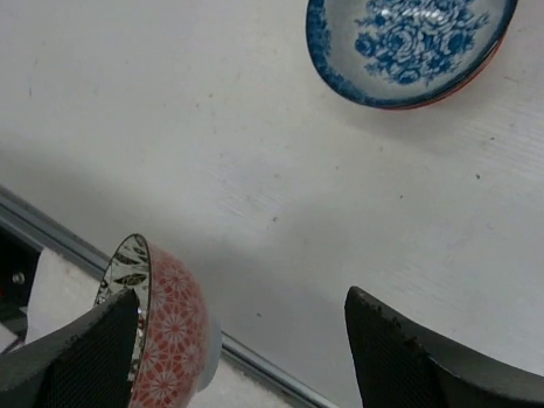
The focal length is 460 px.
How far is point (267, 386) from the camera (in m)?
0.39
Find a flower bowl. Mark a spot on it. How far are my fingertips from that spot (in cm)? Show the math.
Where the fingertips would meet: pixel (241, 285), depth ≈ 14.9 cm
Flower bowl: pixel (409, 19), depth ≈ 29.3 cm
Ahead = object depth - fingertip depth = 29.3 - 14.9 = 14.4 cm
Right of the fingertips ≈ 10.6 cm
Down from the fingertips ≈ -15.4 cm
Distance = √(ahead² + right² + down²) = √(14.4² + 10.6² + (-15.4)²) = 23.6 cm
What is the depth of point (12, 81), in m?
0.51
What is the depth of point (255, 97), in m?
0.38
